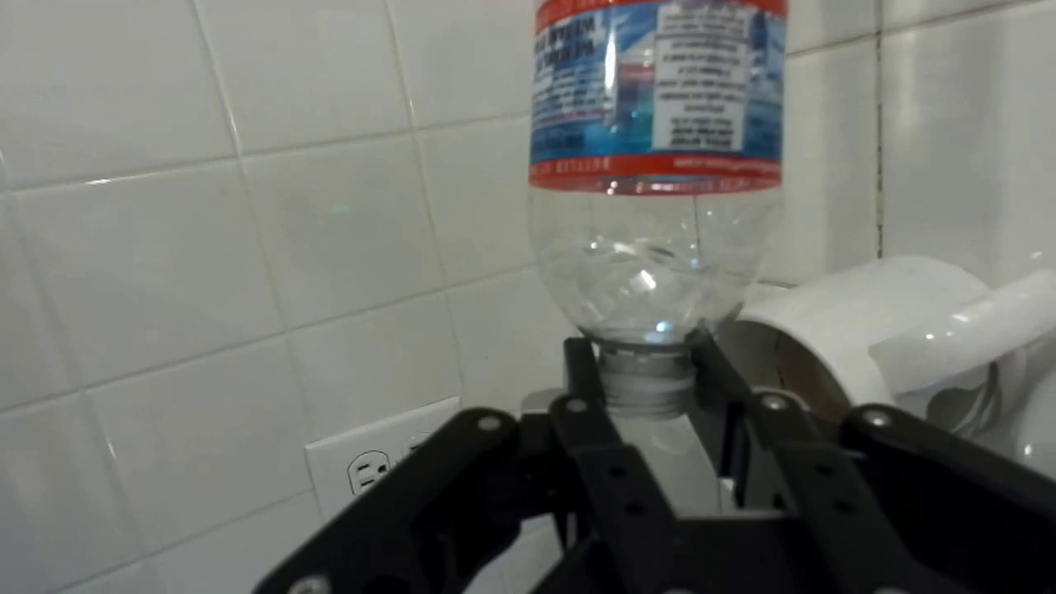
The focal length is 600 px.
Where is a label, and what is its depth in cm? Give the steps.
Position in the image: (657, 85)
Opposite edges: (533, 96), (782, 96)
Apparent size = 782 - 533 = 249 px
True size: about 5.8 cm
Depth = focal length * true size / apparent size = 600 * 5.8 / 249 = 14.0 cm
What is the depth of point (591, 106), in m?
0.14
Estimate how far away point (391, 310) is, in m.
0.41
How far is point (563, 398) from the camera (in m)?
0.13
